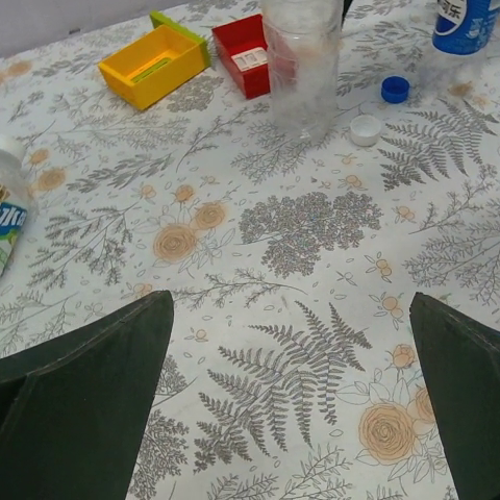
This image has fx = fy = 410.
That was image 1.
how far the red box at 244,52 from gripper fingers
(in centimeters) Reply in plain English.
Estimated at 44.4 centimetres.
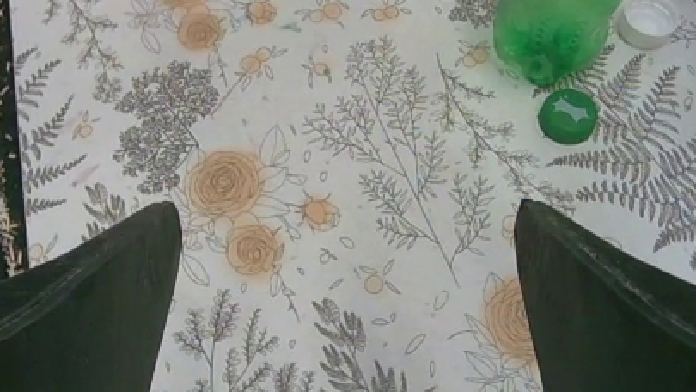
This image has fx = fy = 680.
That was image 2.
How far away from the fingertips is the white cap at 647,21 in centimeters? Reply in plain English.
approx 31.3 centimetres
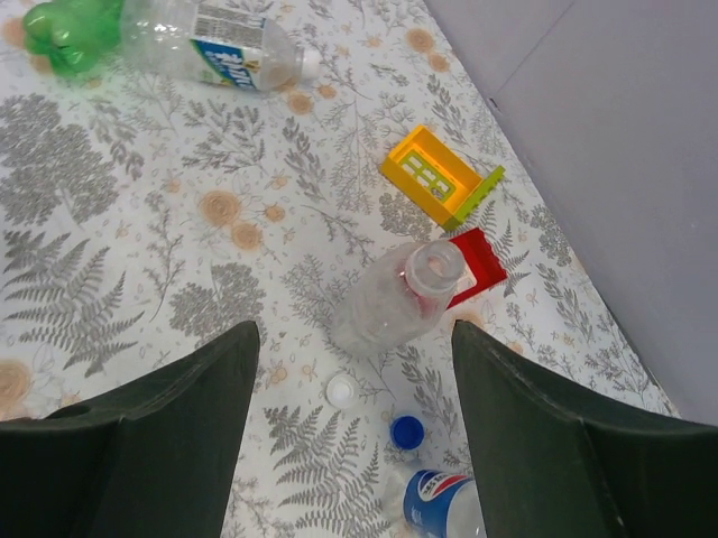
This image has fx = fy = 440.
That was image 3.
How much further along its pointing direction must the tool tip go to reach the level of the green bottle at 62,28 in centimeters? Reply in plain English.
About 35.1 centimetres.
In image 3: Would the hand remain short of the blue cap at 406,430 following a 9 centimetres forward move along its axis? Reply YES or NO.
NO
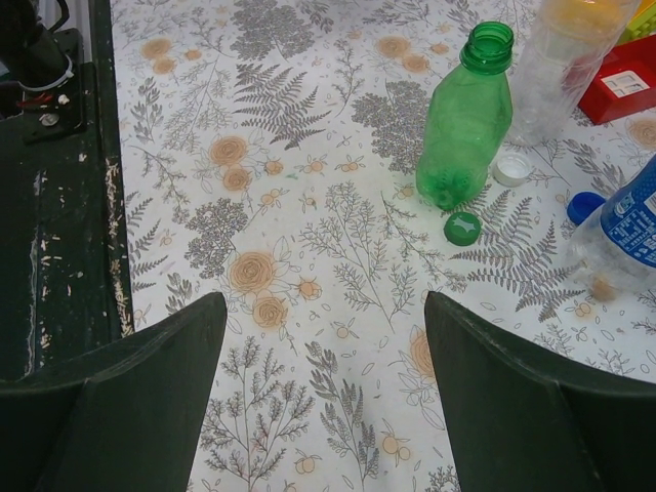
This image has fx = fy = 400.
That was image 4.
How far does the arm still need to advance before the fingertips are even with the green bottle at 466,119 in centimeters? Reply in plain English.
Close to 16.7 centimetres.
